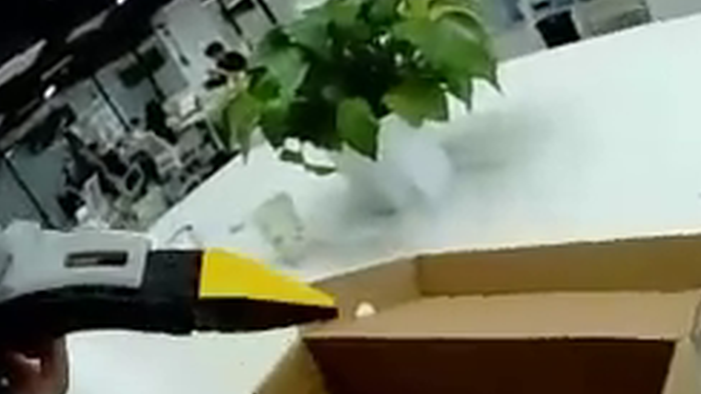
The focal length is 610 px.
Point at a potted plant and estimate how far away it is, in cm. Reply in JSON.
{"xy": [343, 84], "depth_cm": 69.3}
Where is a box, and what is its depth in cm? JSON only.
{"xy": [532, 381], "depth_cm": 33.7}
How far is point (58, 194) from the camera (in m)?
5.62
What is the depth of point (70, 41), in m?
5.34
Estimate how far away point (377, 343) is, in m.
0.41
